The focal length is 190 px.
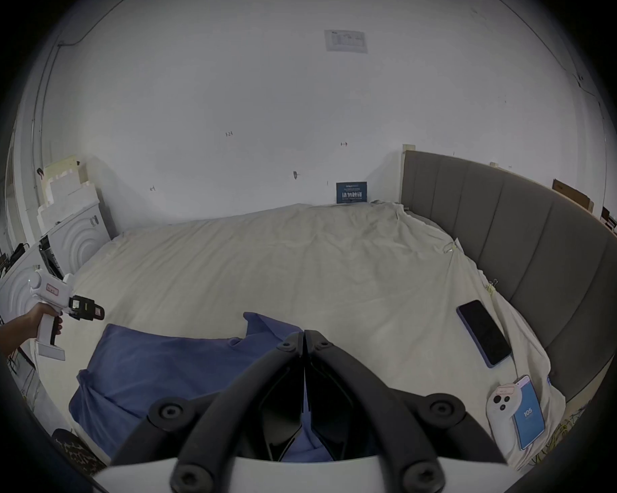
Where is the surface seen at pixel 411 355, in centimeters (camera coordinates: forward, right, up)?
(27.2, 18.4, -19.4)

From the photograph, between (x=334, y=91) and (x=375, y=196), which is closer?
(x=334, y=91)

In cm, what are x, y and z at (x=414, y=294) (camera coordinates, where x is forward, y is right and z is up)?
(39.0, 24.5, -10.9)

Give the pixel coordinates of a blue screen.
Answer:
(518, 413)

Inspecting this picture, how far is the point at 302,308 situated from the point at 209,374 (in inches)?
9.31

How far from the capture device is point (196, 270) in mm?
549

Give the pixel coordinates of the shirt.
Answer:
[151, 369]

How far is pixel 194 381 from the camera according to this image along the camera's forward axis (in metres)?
0.25

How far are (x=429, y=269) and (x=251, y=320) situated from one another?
1.525 feet

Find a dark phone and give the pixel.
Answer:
(484,337)

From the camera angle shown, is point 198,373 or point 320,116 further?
point 320,116

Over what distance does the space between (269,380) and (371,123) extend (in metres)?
1.12

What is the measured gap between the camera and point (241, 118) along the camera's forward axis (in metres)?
0.83

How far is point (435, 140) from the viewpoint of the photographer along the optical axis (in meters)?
0.87

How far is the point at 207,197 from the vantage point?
1035 mm

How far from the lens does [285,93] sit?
2.539ft

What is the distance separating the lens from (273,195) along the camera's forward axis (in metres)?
1.05

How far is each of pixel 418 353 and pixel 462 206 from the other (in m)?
0.47

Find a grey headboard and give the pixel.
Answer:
(543, 252)

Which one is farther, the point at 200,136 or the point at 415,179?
the point at 200,136

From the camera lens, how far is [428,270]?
448mm
